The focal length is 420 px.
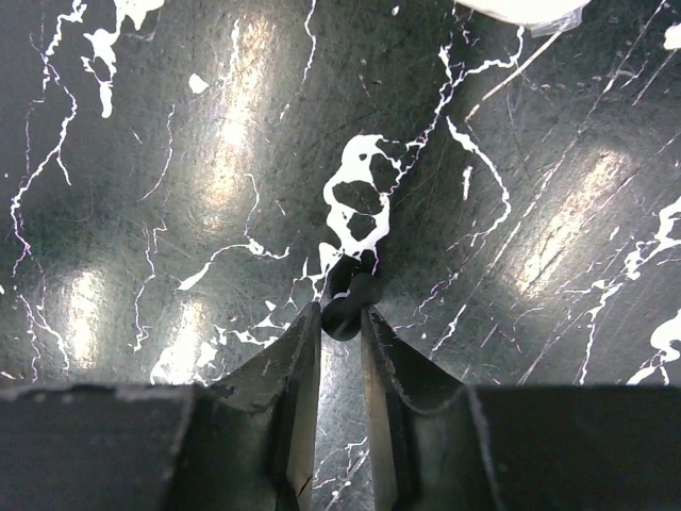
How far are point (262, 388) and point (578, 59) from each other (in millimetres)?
119

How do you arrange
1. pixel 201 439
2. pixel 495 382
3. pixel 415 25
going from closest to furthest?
pixel 201 439 < pixel 415 25 < pixel 495 382

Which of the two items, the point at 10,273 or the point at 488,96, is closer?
the point at 488,96

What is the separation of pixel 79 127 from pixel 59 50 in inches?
0.92

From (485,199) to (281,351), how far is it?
83 mm

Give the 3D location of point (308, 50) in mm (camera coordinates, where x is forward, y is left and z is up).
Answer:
(122, 11, 62)

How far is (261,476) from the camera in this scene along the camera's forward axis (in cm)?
5.5

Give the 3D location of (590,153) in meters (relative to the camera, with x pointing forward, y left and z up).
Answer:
(0.126, -0.075, 0.032)

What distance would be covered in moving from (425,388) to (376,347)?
2.6cm

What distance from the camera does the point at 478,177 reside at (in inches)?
5.24

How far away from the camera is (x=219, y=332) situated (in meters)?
0.176

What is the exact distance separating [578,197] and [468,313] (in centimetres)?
5.5

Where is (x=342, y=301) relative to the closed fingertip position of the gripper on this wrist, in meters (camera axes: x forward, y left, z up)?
(0.008, -0.001, 0.004)

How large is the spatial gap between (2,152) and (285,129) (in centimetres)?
10.6

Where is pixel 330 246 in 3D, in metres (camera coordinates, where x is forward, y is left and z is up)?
(0.151, 0.005, 0.005)

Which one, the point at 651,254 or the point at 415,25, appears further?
the point at 651,254

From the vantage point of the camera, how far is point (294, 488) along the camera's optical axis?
0.221 ft

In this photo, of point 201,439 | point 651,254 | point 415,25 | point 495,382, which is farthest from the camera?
point 495,382

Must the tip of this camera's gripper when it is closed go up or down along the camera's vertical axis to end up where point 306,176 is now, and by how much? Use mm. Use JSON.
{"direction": "up", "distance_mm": 47}

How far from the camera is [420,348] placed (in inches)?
6.58

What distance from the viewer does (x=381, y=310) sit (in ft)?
0.528

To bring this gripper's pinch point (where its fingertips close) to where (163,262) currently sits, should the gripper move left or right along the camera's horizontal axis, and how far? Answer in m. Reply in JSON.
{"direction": "left", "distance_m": 0.069}

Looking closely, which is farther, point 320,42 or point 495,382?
point 495,382

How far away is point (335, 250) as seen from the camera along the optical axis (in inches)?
5.95

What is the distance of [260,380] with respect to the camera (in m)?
0.082

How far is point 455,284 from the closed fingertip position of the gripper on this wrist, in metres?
0.044

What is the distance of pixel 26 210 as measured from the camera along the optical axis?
15.9cm
